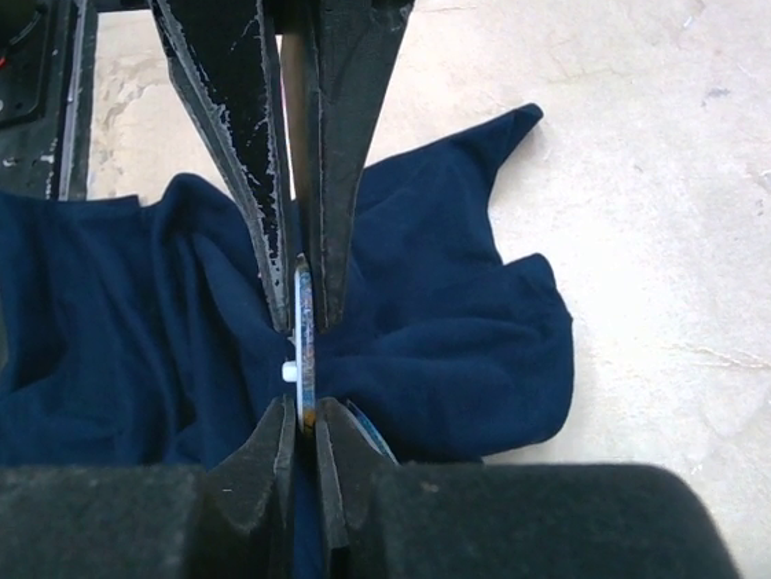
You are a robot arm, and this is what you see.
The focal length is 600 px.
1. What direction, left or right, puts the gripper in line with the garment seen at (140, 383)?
left
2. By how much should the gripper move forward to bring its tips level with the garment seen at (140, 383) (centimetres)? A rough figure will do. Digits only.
9
